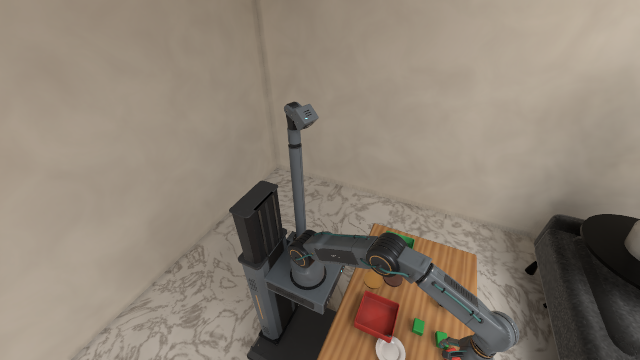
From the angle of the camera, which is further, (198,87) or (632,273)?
(198,87)

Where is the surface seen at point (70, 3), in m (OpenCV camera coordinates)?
(-1.221, -0.864, 1.278)

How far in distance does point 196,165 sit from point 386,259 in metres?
1.988

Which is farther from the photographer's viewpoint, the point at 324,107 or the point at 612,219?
the point at 324,107

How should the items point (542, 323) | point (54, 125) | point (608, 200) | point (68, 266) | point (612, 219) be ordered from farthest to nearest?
point (608, 200) → point (542, 323) → point (612, 219) → point (68, 266) → point (54, 125)

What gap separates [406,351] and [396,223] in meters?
1.729

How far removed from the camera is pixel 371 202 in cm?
289.6

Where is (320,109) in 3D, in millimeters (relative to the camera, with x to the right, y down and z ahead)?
(5, -729, 2699)

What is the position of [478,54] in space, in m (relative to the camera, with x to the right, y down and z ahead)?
(1.147, -0.909, 1.890)

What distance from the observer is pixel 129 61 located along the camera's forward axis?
1.574 meters

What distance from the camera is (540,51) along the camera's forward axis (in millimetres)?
1739

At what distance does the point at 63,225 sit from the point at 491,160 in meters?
3.060

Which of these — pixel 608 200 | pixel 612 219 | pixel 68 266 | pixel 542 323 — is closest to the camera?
pixel 68 266

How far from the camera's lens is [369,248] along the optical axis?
2.559 feet

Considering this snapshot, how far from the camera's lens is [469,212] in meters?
2.611

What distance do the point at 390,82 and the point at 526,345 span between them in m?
2.153

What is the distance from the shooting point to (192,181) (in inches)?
88.12

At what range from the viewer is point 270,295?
1.277 meters

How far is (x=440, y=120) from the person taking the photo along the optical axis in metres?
2.251

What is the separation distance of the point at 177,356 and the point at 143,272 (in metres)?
0.695

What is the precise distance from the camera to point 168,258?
2.210 metres

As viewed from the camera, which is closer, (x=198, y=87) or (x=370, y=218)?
(x=198, y=87)

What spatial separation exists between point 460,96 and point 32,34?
2592 mm
